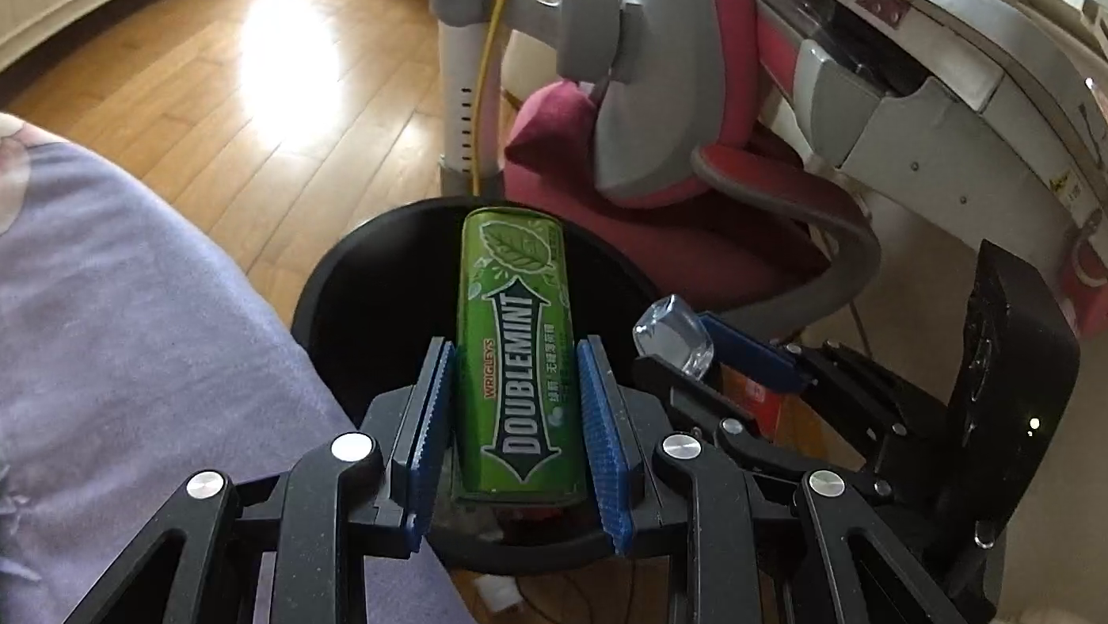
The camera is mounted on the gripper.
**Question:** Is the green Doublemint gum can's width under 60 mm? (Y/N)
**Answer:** Y

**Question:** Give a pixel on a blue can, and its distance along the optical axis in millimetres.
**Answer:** This photo doesn't show any blue can.

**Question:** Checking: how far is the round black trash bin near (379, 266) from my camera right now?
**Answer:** Roughly 339 mm

